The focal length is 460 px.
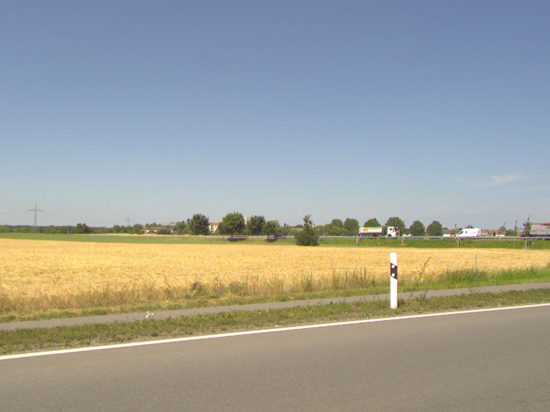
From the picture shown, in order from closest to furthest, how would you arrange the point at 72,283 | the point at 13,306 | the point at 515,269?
the point at 13,306
the point at 72,283
the point at 515,269

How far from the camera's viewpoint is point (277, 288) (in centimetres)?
1597

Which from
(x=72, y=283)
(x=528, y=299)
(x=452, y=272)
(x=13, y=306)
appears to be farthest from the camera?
(x=452, y=272)

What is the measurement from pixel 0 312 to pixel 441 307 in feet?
32.9

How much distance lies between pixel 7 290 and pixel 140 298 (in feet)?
12.2

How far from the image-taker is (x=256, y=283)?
15953mm

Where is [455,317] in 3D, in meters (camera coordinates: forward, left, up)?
(7.97, -2.93, -1.77)

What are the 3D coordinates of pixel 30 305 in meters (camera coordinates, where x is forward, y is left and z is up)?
(11.80, 6.70, -2.63)

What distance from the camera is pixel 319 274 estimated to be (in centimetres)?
1737

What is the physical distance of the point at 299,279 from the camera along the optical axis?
16738mm

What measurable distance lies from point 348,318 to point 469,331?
65.9 inches

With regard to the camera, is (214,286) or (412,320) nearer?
(412,320)

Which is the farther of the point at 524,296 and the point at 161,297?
the point at 161,297

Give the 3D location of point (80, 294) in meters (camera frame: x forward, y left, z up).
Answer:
(12.73, 5.66, -2.47)

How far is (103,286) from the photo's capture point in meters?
13.0

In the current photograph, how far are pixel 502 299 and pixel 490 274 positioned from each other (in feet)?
40.3

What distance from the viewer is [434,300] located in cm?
941

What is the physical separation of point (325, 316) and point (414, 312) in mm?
1658

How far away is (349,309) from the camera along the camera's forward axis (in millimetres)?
8174

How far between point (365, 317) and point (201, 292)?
7905mm

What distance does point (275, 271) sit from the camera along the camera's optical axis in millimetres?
17045

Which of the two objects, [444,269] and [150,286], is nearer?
[150,286]

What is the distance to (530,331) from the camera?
717 cm
